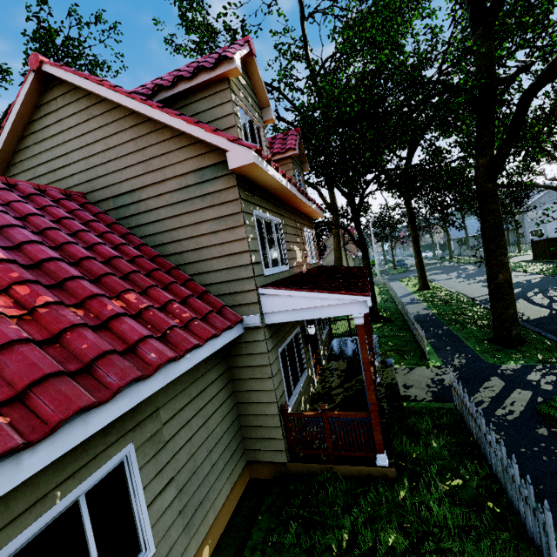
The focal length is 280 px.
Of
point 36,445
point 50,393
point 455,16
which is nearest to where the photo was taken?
point 36,445

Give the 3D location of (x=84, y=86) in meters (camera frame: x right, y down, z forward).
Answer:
(-3.98, -3.95, 5.73)

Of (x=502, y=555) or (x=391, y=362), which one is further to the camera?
(x=391, y=362)

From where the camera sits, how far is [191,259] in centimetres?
570

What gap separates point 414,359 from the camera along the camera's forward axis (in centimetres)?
1030

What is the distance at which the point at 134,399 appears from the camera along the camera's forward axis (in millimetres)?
2895

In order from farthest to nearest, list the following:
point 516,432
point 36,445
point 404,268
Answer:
1. point 404,268
2. point 516,432
3. point 36,445

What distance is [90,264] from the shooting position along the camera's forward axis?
414 centimetres

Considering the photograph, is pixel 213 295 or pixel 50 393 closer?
pixel 50 393

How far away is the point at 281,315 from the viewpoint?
17.5 feet

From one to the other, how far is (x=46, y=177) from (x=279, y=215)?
5.72 meters

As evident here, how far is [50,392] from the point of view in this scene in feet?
7.49

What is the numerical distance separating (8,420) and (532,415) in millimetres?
9079

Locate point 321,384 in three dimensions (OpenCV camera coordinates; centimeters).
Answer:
(134, 328, 865)

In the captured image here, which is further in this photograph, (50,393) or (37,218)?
(37,218)

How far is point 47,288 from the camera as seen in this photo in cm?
337

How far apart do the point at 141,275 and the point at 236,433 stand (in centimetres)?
359

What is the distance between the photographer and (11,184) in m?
5.02

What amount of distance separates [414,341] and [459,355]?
86.9 inches

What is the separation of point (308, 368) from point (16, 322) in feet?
22.0

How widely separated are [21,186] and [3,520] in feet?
17.3

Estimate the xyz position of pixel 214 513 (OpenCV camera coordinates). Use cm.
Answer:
(-105, 384, 455)

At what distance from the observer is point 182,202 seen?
18.5 ft
